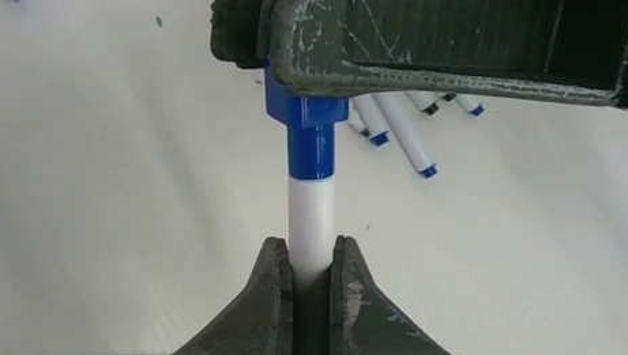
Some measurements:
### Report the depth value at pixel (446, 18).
11.1 centimetres

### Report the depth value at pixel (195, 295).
22.2 centimetres

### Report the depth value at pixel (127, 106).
23.0 centimetres

